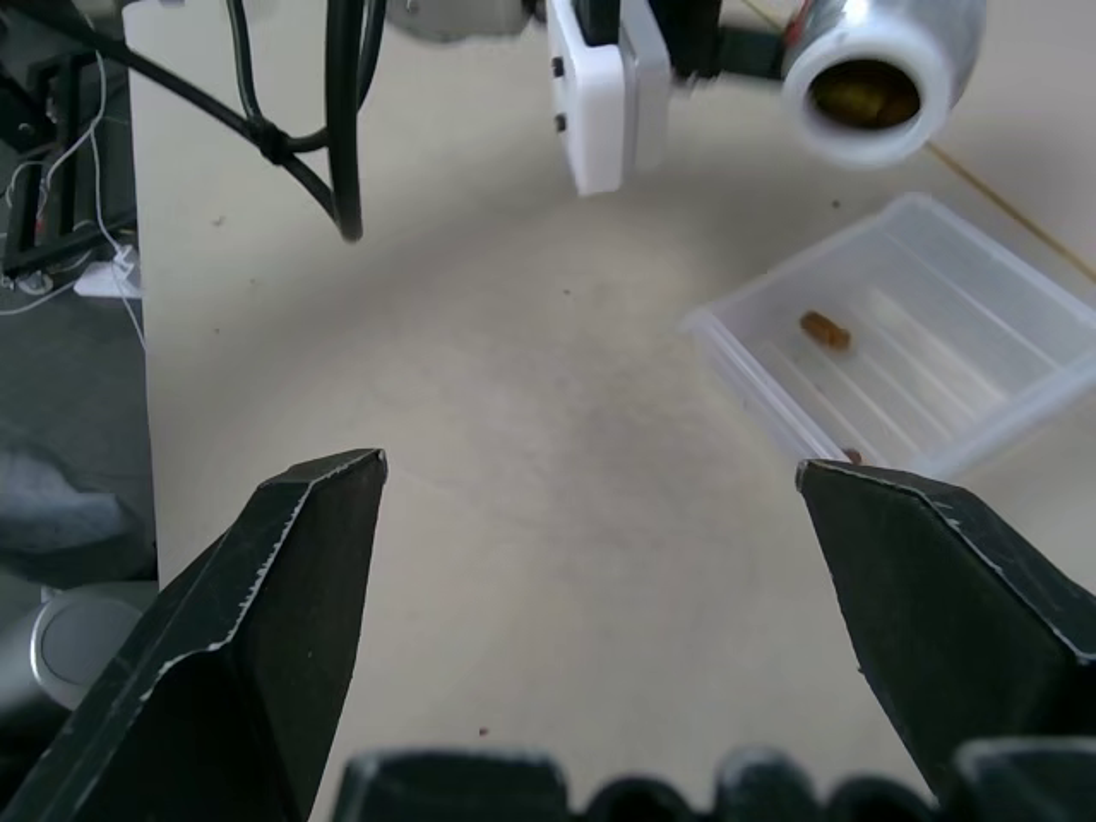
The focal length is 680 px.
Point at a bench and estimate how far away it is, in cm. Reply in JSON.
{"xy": [514, 495], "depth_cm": 26.9}
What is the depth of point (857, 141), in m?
0.194
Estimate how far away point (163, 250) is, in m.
0.380
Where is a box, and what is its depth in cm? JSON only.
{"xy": [959, 336], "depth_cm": 26.8}
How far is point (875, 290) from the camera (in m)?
0.287
